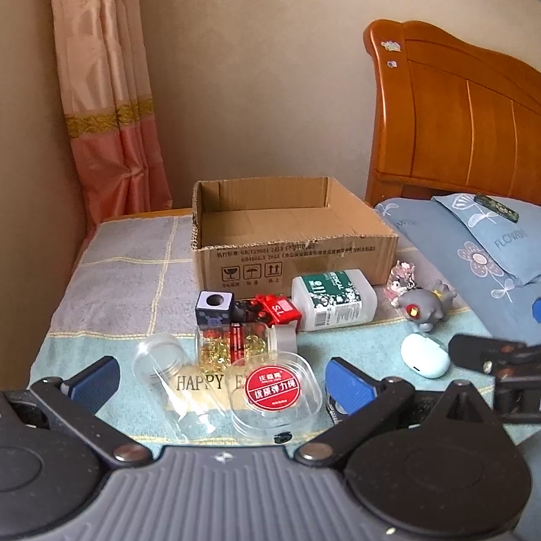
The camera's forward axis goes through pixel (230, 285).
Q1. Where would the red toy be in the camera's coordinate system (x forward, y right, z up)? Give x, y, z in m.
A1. (0.332, 0.058, -0.026)

